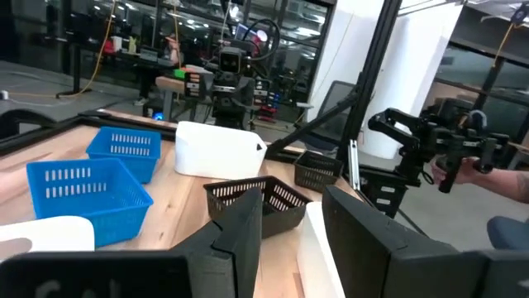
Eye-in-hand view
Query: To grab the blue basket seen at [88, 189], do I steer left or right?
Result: left
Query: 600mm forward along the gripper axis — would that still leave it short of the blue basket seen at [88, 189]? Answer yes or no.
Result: no
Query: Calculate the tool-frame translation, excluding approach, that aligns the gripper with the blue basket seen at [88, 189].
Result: left 287mm, down 139mm
